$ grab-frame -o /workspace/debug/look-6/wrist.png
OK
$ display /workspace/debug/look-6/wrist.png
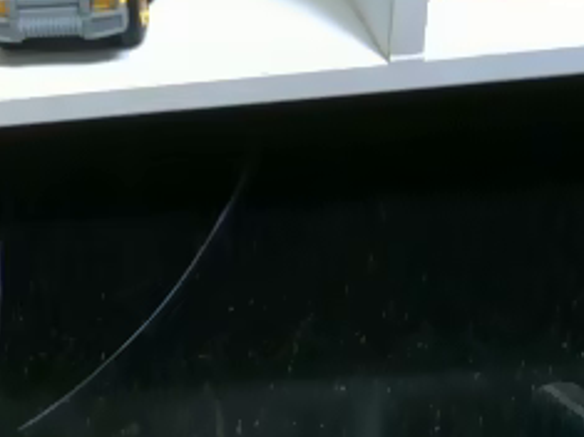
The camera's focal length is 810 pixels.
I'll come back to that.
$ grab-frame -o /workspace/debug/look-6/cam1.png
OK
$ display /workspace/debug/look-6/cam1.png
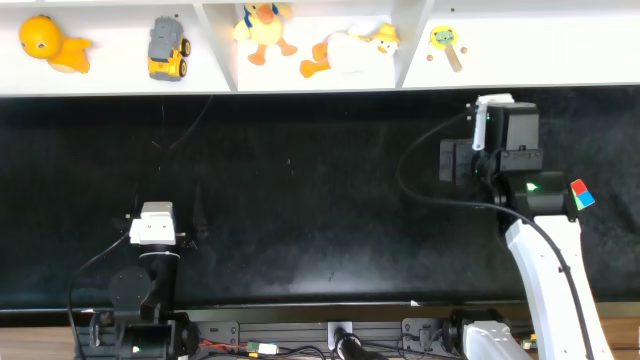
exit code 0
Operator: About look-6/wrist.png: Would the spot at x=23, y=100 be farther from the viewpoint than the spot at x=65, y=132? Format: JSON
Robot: {"answer": false}
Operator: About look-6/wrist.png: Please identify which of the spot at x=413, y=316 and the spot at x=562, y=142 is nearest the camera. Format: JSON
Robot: {"answer": "spot at x=413, y=316"}
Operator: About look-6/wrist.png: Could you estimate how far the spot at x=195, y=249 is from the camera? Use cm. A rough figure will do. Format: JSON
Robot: {"answer_cm": 36}
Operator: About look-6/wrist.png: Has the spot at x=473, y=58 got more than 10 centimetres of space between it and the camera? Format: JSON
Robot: {"answer": true}
